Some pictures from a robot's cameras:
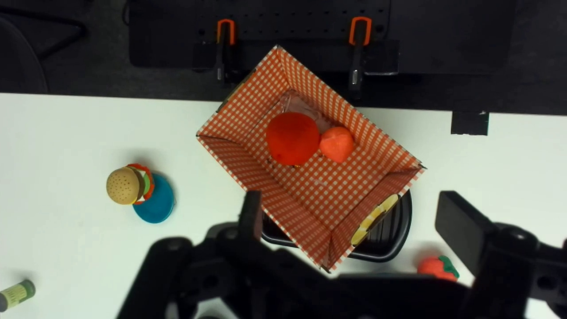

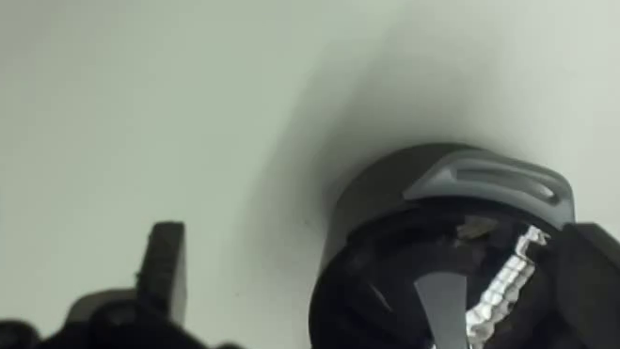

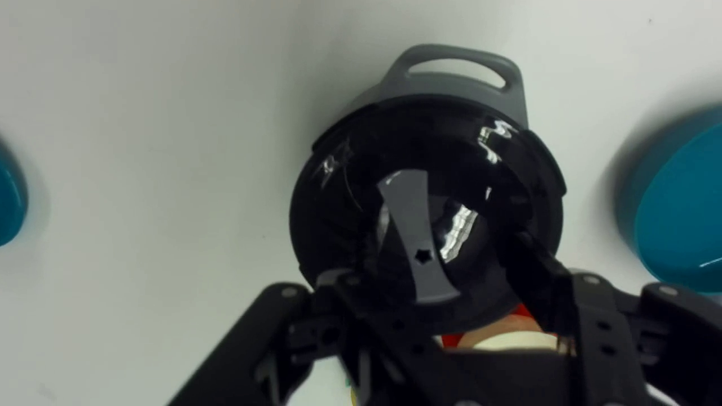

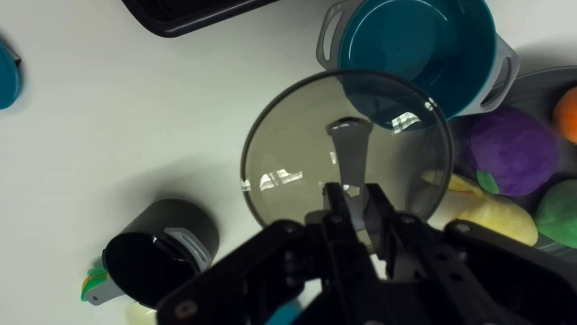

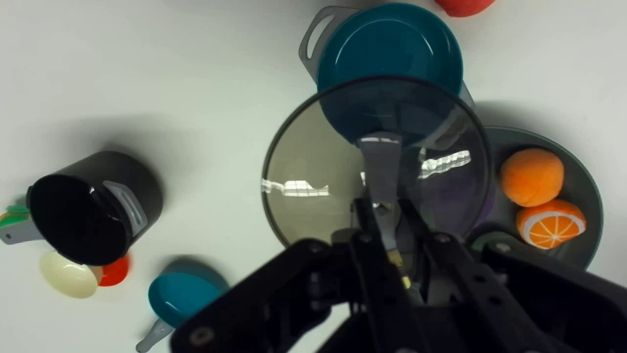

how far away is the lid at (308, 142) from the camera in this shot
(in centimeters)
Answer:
about 18 centimetres
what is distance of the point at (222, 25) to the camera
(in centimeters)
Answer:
about 36 centimetres
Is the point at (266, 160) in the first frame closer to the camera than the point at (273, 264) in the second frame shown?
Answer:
no
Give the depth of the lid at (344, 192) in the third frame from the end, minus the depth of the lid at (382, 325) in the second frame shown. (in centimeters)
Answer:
-13 centimetres
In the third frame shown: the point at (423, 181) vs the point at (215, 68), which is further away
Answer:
the point at (215, 68)
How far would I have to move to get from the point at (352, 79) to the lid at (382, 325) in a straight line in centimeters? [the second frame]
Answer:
about 12 centimetres
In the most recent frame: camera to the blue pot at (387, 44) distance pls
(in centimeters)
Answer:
about 32 centimetres
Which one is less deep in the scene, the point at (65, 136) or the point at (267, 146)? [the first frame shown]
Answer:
the point at (267, 146)
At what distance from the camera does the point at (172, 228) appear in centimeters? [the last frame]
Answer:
about 48 centimetres
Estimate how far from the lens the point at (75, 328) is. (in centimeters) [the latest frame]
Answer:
about 59 centimetres
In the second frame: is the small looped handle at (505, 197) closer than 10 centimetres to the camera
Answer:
no
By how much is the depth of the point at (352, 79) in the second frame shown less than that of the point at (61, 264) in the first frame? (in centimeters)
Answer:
39 centimetres
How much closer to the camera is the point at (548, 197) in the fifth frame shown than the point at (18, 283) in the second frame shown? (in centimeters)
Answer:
6 centimetres
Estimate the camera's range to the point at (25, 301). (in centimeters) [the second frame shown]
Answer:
about 40 centimetres
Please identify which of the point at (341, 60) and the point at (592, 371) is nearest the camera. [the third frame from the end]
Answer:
the point at (592, 371)
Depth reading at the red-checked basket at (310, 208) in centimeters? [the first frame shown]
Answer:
about 52 centimetres
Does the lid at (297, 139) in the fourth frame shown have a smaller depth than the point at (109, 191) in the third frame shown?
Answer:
yes
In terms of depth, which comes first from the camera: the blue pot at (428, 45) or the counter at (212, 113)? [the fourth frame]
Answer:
the blue pot
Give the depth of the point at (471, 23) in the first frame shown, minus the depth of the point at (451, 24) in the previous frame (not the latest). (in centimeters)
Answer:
16 centimetres
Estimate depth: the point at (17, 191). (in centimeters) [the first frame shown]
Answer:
about 74 centimetres
